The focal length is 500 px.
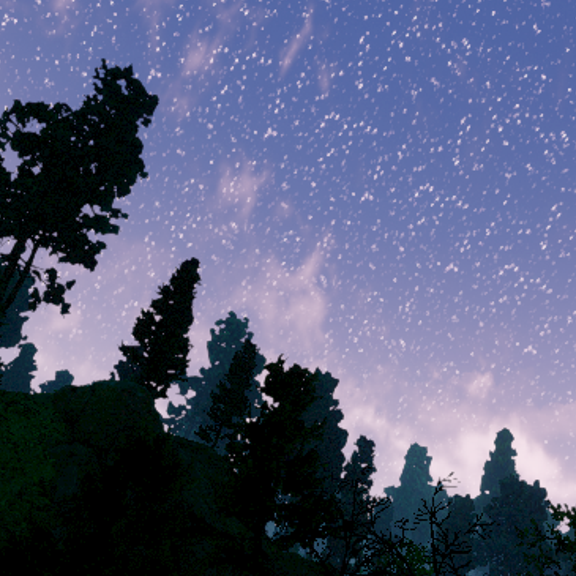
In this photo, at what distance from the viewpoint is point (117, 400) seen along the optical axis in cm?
3182

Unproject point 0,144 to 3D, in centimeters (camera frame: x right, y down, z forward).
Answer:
(-2933, -1411, 5681)

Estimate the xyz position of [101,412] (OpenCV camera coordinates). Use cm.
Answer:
(-1144, 786, 3105)

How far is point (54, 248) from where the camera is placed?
2193 inches

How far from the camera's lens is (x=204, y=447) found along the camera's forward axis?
4510cm

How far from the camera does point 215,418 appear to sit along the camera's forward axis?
5603cm

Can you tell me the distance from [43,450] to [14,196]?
114 ft

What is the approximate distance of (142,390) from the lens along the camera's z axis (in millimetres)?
32848

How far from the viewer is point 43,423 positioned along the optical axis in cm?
3081

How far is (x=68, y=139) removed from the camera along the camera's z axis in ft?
192

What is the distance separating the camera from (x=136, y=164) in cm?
6147

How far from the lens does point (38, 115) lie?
51.7 m

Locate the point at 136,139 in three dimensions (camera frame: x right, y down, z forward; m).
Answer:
(-16.94, -16.14, 61.75)
